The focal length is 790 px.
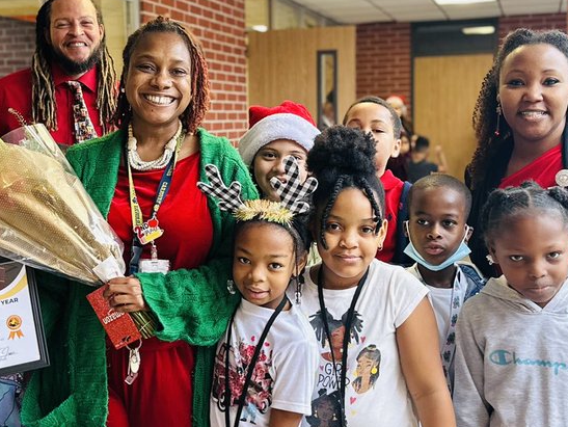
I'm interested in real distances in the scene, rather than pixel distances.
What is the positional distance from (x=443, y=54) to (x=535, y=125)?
9.08 metres

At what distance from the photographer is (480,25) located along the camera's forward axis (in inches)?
415

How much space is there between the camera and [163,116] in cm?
174

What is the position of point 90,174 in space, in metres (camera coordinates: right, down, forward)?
(-0.44, -0.09, 1.78)

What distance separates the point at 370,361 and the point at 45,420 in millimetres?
706

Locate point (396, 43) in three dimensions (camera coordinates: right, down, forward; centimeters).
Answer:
(150, -231, 1076)

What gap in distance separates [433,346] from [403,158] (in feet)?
19.3

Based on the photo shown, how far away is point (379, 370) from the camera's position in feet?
5.63

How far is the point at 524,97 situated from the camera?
1940 millimetres

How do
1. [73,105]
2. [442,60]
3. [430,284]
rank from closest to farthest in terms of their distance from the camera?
[430,284]
[73,105]
[442,60]

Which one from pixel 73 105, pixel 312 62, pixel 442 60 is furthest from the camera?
pixel 442 60

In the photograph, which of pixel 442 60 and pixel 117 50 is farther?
pixel 442 60

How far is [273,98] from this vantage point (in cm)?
716

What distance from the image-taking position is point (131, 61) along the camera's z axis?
1.75m

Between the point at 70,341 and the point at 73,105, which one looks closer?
the point at 70,341

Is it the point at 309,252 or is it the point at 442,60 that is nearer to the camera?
the point at 309,252

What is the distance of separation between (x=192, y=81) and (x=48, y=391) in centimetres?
78

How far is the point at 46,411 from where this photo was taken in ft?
5.90

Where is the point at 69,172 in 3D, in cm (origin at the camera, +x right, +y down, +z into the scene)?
(-46, -9, 168)

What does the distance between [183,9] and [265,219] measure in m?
4.44

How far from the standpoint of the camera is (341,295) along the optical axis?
174cm

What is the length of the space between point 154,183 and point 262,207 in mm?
272

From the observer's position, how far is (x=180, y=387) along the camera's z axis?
1756 millimetres
